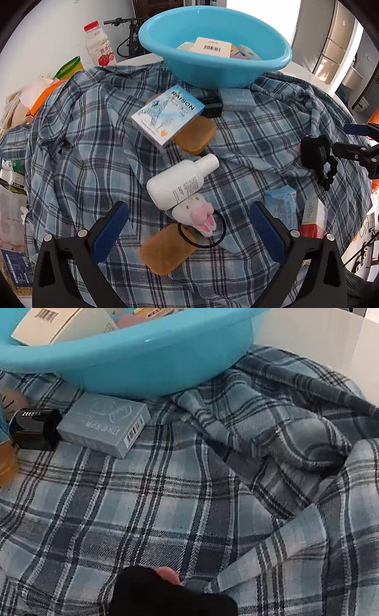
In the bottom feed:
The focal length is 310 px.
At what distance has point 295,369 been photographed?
271 millimetres

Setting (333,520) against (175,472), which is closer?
(333,520)

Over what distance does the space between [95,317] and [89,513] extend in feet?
0.497

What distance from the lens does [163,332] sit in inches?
6.15

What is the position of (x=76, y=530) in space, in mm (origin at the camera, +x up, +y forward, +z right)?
(-47, 207, -80)

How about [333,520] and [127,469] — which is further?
[127,469]

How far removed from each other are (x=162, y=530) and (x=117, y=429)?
86mm

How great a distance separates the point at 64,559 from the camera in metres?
0.195

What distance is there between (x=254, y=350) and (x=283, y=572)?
0.704 ft

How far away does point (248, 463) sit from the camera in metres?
0.223

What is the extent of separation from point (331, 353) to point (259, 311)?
208 mm

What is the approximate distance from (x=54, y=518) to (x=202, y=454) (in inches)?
4.67

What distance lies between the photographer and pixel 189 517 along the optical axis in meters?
0.209

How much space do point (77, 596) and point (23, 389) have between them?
0.243 m

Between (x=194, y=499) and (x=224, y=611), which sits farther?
(x=194, y=499)

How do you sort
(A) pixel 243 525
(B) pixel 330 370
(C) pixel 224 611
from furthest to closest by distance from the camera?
(B) pixel 330 370 > (A) pixel 243 525 > (C) pixel 224 611

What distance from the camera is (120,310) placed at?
1.006 ft

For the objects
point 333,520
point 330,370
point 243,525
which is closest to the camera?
point 333,520

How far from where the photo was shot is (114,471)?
23.5 centimetres

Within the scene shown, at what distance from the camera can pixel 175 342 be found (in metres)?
0.161

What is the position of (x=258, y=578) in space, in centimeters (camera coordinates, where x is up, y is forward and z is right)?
(-7.0, 18.0, 4.3)

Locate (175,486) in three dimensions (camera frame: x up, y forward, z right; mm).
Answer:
(-18, 224, -10)

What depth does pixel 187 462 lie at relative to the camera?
234 mm
